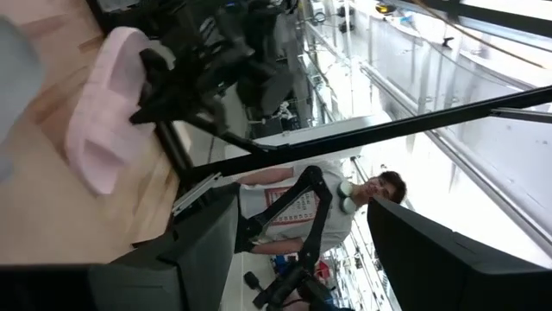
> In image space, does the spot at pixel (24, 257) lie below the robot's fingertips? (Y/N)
Y.
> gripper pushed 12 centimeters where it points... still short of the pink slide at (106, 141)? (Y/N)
Y
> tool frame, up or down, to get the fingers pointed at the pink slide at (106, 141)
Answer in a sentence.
In the tool frame, pointing straight at the pink slide at (106, 141) requires the gripper to move down.
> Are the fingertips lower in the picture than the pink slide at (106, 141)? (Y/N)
Y.
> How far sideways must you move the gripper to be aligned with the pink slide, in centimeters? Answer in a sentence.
The lateral shift required before the jaws line up with the pink slide is 22.5 centimeters left.
